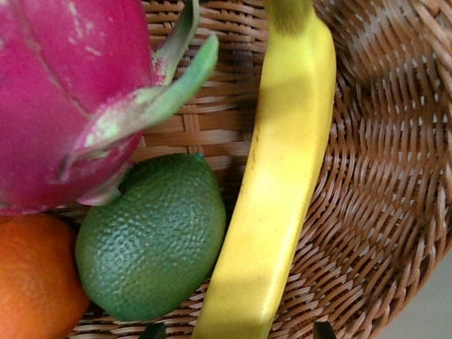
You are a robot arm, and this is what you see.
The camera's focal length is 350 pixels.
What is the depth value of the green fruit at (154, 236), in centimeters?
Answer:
14.8cm
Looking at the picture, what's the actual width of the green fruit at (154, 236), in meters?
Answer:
0.055m
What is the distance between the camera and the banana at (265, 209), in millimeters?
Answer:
159mm
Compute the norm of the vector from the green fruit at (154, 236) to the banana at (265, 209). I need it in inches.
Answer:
2.0in
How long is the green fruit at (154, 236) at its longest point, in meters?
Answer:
0.080m
